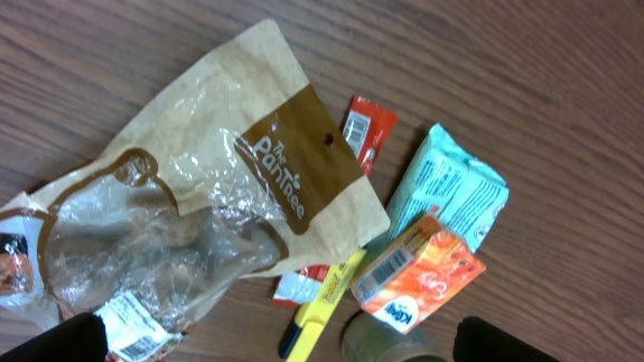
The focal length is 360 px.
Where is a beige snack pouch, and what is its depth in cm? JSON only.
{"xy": [214, 197], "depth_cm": 21.0}
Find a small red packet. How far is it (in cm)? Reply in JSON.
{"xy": [371, 121], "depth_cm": 23.2}
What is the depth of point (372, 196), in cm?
24.5
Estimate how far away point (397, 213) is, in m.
0.25
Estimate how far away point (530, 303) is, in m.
0.33
